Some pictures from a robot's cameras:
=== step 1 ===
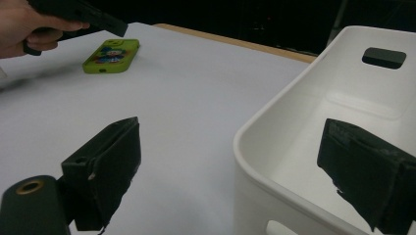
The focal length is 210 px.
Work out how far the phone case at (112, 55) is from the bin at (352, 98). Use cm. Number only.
41.0
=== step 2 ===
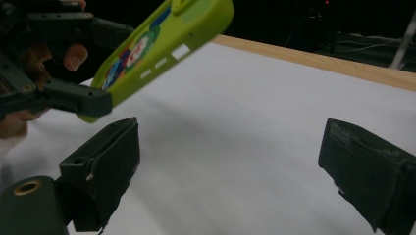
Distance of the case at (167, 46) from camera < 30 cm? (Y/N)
Y
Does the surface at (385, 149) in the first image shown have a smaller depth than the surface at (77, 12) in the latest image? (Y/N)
Y
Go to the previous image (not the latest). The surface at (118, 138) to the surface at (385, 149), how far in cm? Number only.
8.7
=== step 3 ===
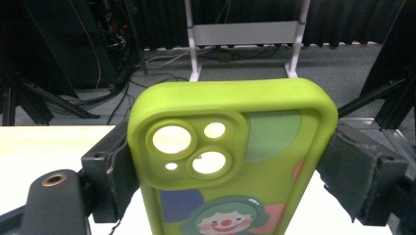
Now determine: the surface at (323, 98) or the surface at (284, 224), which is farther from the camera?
surface at (284, 224)
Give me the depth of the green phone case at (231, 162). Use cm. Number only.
7.8
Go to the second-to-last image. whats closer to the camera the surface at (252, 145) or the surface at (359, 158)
surface at (359, 158)
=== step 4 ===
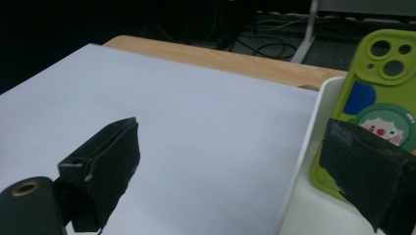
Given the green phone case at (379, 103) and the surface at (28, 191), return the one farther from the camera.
green phone case at (379, 103)
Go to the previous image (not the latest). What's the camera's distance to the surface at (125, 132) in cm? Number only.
7.8
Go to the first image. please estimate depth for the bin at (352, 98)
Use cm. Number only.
28.6
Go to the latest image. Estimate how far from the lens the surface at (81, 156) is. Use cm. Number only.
6.2
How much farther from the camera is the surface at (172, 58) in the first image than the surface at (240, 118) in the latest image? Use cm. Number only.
11.8
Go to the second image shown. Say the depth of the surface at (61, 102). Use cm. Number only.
14.1
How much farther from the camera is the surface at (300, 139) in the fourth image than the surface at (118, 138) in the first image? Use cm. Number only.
19.1
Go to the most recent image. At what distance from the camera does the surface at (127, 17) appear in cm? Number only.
138.3
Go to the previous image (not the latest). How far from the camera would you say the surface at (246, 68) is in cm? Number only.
176.3
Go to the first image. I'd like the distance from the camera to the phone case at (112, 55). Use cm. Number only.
40.9
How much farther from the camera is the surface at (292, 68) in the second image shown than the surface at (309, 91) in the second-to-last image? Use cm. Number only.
33.2
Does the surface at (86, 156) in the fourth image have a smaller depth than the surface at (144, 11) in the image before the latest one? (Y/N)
Y
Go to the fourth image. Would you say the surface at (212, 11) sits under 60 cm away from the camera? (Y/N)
N
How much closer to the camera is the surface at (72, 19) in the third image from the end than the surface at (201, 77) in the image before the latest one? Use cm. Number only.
152.7
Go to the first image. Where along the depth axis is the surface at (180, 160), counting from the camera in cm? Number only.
21.2
